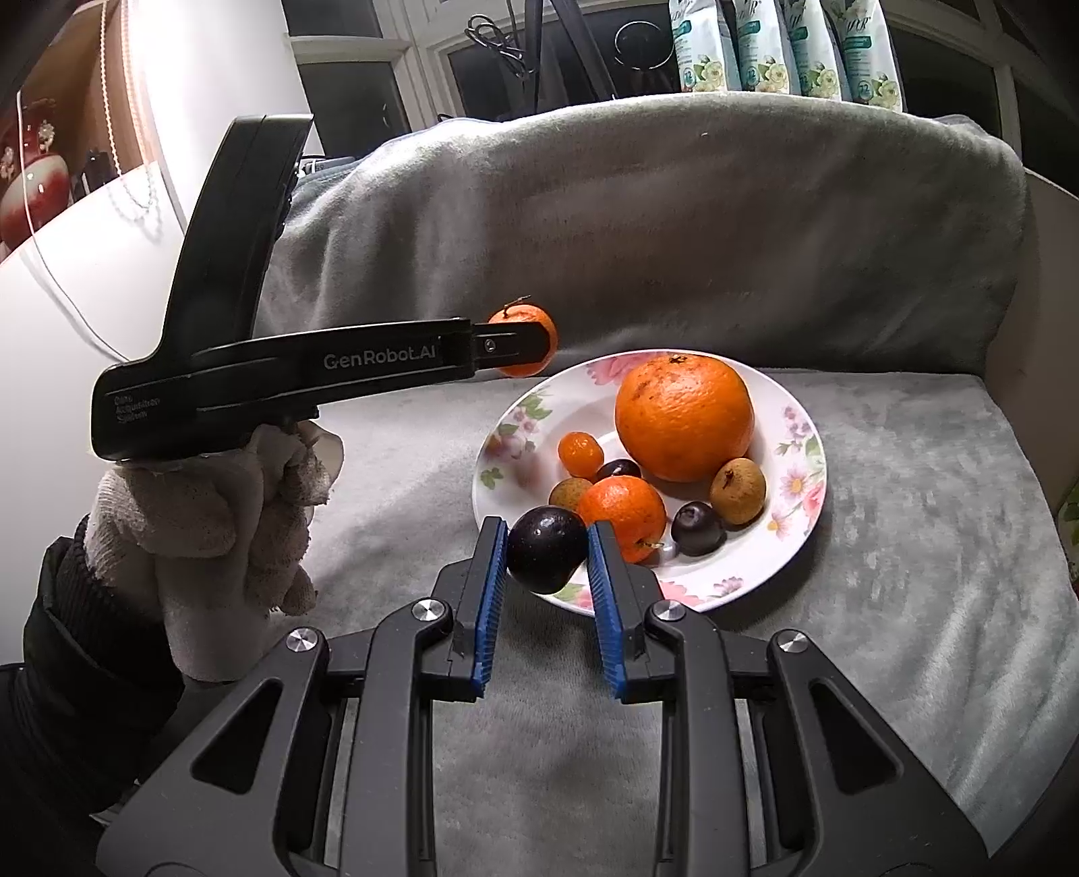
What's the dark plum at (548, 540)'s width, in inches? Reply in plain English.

From the image, the width of the dark plum at (548, 540) is estimated at 0.9 inches.

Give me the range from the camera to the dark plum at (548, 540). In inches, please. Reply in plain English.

The range from the camera to the dark plum at (548, 540) is 4.5 inches.

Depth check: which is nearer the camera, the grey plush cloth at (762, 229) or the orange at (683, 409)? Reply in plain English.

Checking the grey plush cloth at (762, 229) against the orange at (683, 409), the one with less depth is the orange.

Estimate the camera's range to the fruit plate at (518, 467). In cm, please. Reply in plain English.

The range from the camera to the fruit plate at (518, 467) is 22.6 centimetres.

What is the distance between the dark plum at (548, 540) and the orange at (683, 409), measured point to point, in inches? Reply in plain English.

Taking depth into account, the dark plum at (548, 540) and the orange at (683, 409) are 3.8 inches apart.

